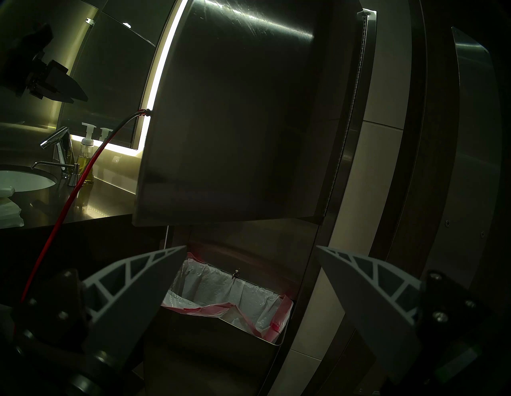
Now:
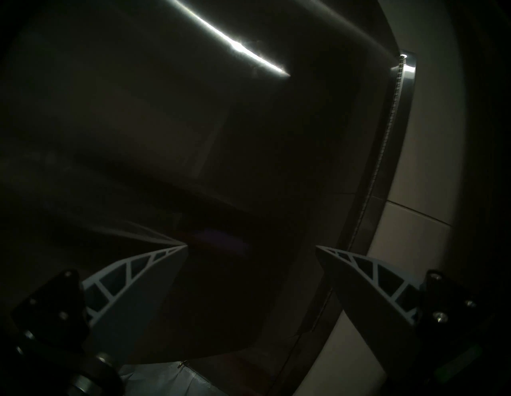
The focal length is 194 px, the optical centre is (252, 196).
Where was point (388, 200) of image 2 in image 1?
[362, 121]
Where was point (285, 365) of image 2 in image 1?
[309, 244]
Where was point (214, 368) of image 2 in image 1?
[260, 266]
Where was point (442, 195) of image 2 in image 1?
[400, 111]
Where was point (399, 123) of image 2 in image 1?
[364, 65]
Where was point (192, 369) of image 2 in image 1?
[242, 277]
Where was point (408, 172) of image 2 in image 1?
[374, 98]
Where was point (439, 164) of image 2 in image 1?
[395, 90]
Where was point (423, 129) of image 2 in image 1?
[382, 67]
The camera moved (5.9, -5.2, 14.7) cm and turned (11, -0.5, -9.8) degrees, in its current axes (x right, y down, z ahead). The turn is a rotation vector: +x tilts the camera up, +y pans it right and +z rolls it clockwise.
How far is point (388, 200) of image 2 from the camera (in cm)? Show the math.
In image 1: (362, 121)
Lens distortion: too large to triangulate
Estimated depth ≈ 27.4 cm
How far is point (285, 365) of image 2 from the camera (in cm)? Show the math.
In image 1: (309, 244)
Lens distortion: too large to triangulate
Estimated depth ≈ 27.3 cm
